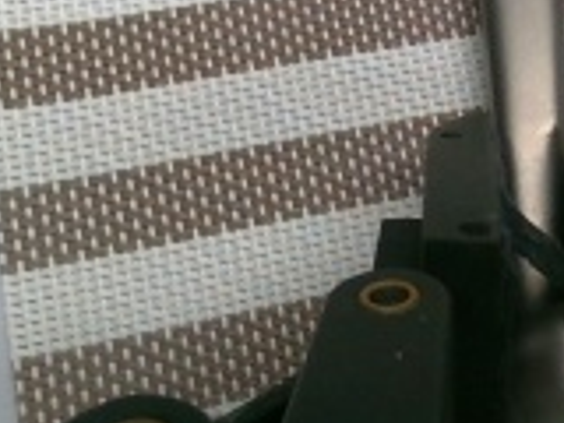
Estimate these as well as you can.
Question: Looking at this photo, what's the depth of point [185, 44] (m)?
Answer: The camera is 0.117 m from point [185, 44].

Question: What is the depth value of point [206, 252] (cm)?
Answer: The camera is 11.2 cm from point [206, 252].

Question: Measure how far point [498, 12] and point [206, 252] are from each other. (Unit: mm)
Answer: Estimated: 52 mm.

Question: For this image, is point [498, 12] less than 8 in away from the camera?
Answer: Yes.

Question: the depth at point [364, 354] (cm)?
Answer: Roughly 6.5 cm from the viewpoint.

